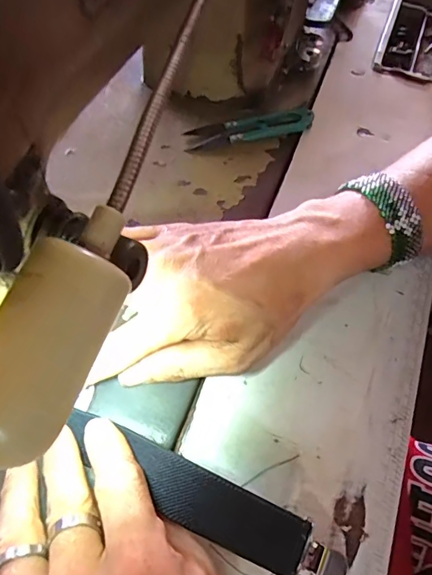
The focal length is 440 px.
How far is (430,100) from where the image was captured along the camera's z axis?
0.374 meters

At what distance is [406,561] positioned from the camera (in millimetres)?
378

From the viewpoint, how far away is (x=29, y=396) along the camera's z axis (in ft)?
0.366

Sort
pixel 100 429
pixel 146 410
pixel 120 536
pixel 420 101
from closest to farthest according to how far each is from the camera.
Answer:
1. pixel 120 536
2. pixel 100 429
3. pixel 146 410
4. pixel 420 101

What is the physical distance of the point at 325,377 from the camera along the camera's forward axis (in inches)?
10.09

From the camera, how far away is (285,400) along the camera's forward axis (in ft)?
0.821

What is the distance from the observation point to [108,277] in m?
0.121

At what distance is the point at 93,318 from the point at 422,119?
1.138 feet

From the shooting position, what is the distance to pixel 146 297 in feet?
0.748

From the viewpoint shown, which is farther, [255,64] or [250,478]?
[255,64]

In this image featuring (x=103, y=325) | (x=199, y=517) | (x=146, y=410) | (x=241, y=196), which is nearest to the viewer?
(x=103, y=325)

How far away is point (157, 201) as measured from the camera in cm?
31.2

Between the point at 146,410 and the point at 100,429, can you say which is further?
the point at 146,410

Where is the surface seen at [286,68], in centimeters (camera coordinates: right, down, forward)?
(6.0, -18.7, 37.4)

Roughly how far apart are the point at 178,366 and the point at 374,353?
11.8 cm

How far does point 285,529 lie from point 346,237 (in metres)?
0.149

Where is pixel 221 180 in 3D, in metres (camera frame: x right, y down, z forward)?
(0.004, -0.079, 0.323)

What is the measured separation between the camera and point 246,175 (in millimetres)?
325

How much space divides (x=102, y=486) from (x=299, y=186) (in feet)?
0.797

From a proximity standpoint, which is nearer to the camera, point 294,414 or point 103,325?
point 103,325

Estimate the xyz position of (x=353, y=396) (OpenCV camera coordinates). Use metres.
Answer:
(0.079, 0.063, 0.252)

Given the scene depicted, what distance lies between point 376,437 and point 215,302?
121 millimetres

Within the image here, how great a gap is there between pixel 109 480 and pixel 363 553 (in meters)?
0.135
